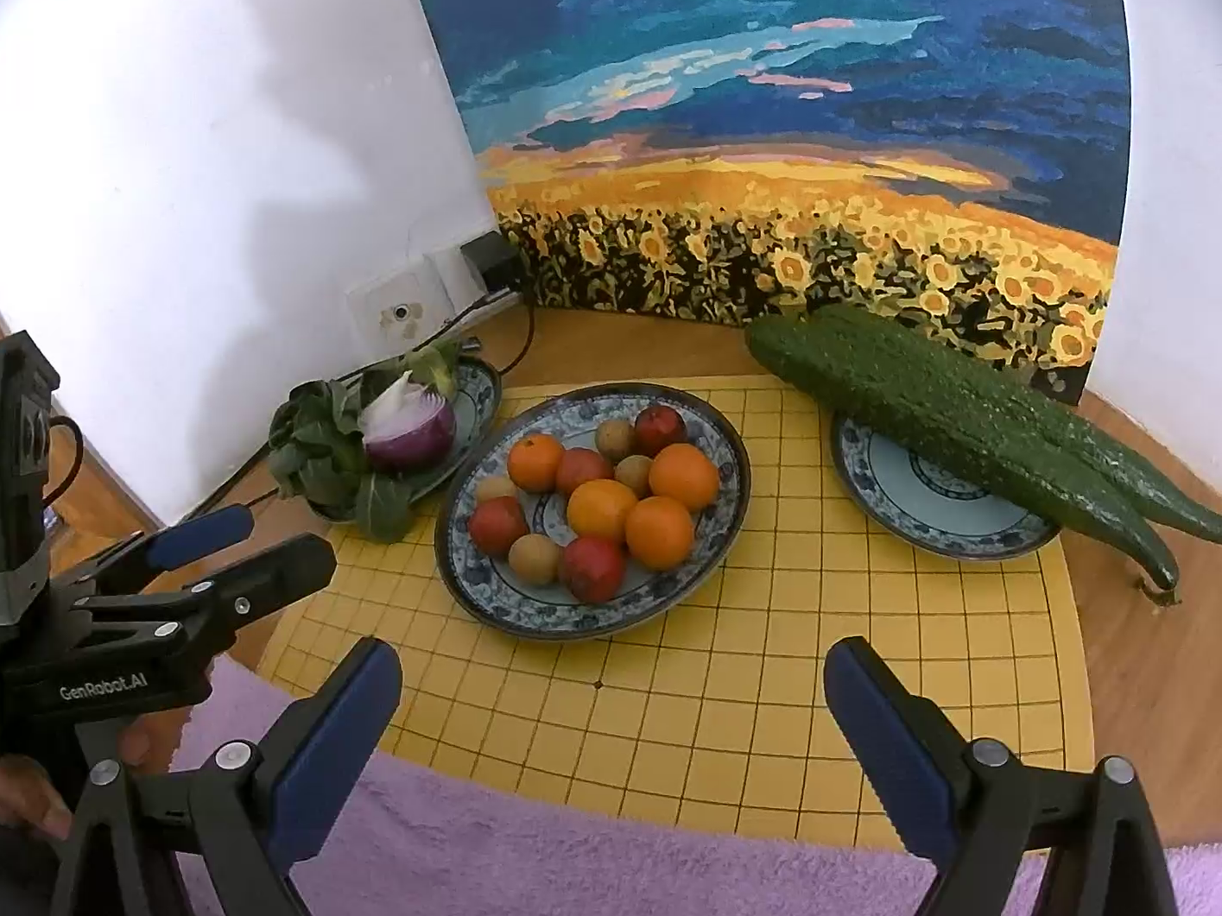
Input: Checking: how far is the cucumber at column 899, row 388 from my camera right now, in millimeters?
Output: 236 mm
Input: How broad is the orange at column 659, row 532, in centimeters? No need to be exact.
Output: 3 cm
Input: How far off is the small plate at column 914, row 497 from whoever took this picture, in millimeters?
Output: 244 mm
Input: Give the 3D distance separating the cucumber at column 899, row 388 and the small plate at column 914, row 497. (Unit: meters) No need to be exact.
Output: 0.06 m
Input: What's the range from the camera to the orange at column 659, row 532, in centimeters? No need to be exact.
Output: 24 cm
